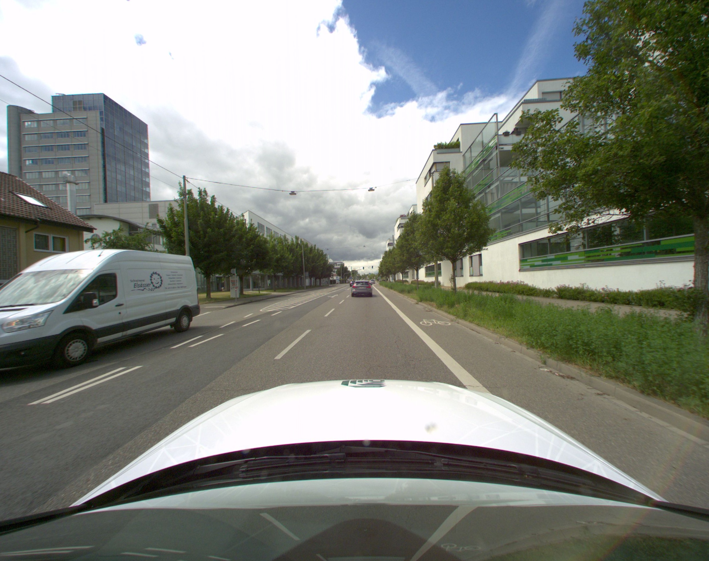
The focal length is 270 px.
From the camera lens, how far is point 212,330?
30.3 feet

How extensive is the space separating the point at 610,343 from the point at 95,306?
988 centimetres

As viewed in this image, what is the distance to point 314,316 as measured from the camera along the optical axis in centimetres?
1099

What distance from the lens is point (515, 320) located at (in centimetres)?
621

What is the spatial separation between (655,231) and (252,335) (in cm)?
1763

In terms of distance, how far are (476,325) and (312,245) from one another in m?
72.6

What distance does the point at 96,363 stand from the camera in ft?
18.7

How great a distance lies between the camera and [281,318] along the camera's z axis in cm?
1082

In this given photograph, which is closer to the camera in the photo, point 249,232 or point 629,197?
point 629,197

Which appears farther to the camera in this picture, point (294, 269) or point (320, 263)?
point (320, 263)

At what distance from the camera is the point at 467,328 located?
25.5 feet

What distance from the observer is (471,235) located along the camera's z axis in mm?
14343

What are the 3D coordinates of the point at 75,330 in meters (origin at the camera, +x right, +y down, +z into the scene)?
(-6.03, 1.07, 5.63)

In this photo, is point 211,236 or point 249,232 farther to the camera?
point 249,232

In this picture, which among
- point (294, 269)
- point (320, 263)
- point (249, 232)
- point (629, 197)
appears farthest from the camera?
point (320, 263)

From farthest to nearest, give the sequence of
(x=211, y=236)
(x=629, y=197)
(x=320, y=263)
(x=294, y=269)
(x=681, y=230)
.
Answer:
(x=320, y=263), (x=294, y=269), (x=211, y=236), (x=681, y=230), (x=629, y=197)

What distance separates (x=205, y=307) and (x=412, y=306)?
980cm

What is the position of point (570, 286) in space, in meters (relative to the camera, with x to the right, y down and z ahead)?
(10.98, 0.40, 13.79)

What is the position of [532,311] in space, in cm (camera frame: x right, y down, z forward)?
(385, 72, 591)

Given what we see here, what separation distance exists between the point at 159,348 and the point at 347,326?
5.02 meters

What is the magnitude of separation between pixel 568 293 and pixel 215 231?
85.3ft

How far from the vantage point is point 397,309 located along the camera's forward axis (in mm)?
12750

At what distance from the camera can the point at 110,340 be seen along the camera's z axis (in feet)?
20.9
